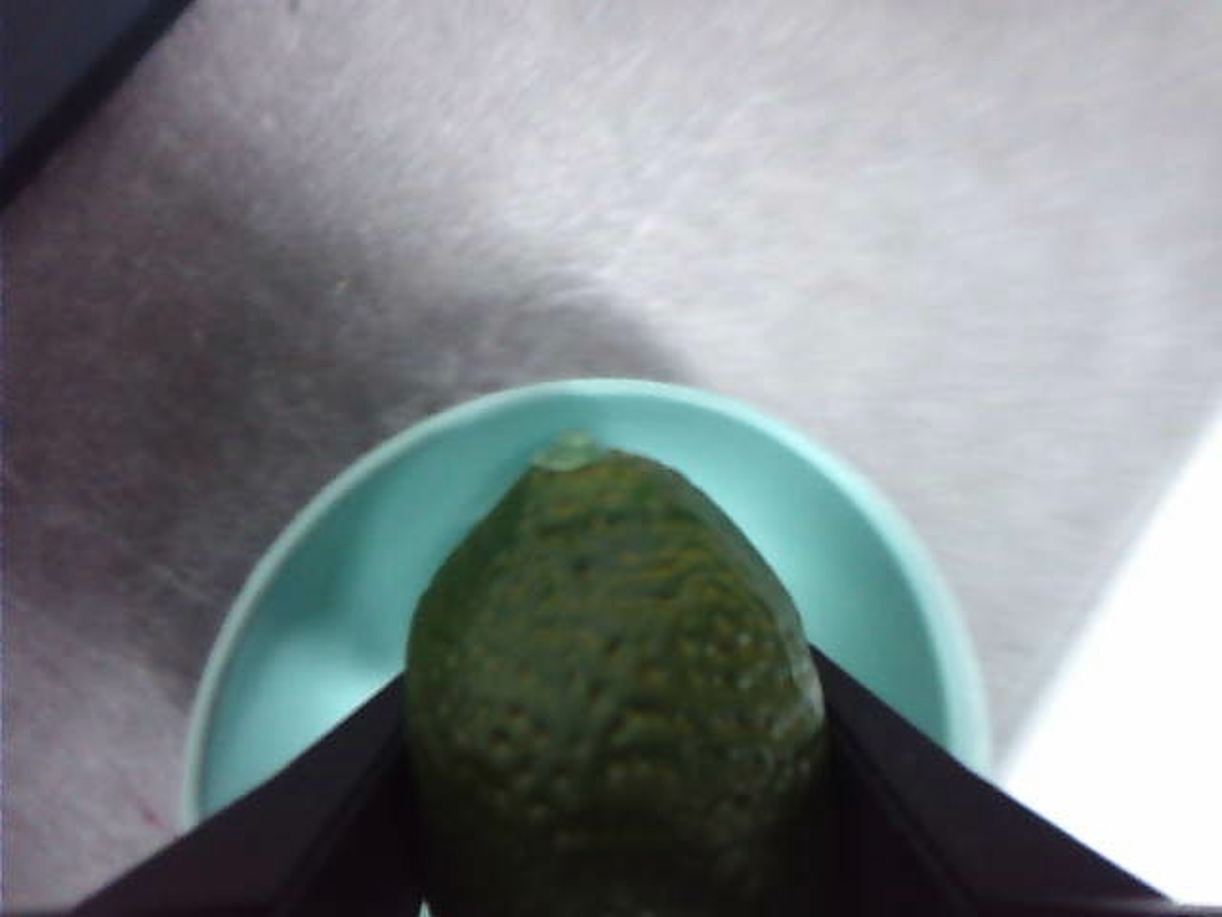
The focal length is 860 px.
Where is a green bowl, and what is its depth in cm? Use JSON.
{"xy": [312, 639], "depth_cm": 14.1}
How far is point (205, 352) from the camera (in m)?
0.18
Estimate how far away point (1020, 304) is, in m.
0.22
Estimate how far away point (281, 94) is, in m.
0.18
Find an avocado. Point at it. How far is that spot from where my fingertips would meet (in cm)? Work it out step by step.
Where the fingertips would meet: pixel (632, 668), depth ~ 12.3 cm
Avocado: pixel (617, 730), depth ~ 7.8 cm
Forward = object depth - fingertip depth = 7.8 - 12.3 = -4.5 cm
Right of the fingertips ~ -0.2 cm
Down from the fingertips ~ -0.5 cm
Distance = sqrt(forward**2 + right**2 + down**2) = sqrt((-4.5)**2 + (-0.2)**2 + (-0.5)**2) = 4.5 cm
